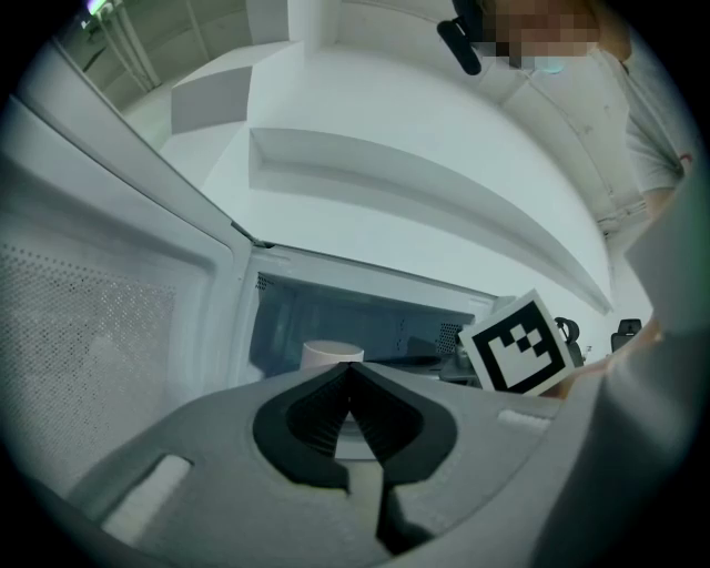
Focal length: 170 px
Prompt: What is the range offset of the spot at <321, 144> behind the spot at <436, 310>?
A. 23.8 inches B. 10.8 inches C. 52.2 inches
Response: B.

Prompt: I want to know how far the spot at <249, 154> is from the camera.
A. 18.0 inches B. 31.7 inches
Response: A.

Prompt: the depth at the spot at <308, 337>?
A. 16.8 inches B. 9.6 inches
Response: A.

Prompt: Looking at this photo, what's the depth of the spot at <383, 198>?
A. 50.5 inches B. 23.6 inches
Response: B.

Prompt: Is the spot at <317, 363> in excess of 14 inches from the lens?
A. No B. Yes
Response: A.

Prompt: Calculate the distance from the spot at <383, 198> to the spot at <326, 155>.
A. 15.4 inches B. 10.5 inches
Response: B.

